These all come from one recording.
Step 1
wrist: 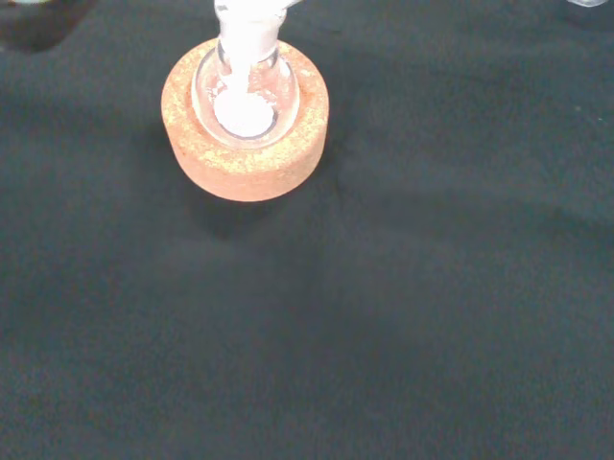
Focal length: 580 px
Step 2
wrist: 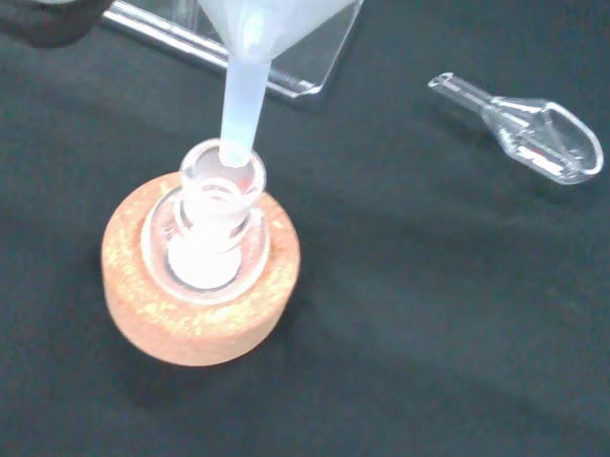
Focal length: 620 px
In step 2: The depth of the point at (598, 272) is 33.3 cm.
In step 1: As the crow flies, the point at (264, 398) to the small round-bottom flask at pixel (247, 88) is 13.4 cm.
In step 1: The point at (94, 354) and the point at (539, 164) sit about 23.6 cm from each other.
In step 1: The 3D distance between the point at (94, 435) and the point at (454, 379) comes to 15.5 cm.
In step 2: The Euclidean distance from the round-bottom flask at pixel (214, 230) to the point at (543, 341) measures 17.7 cm.
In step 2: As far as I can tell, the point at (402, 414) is 26.5 cm from the camera.
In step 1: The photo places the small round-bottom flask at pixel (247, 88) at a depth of 25.4 cm.
